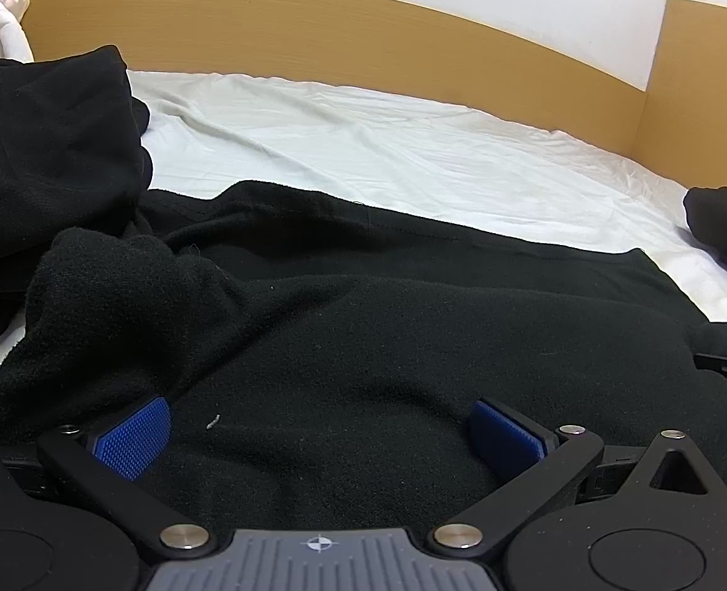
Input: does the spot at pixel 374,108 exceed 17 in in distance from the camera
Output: Yes
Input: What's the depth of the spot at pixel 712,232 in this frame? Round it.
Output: 21 in
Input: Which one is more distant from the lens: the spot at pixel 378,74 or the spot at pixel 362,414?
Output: The spot at pixel 378,74
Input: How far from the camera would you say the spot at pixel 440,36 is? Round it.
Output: 35 in
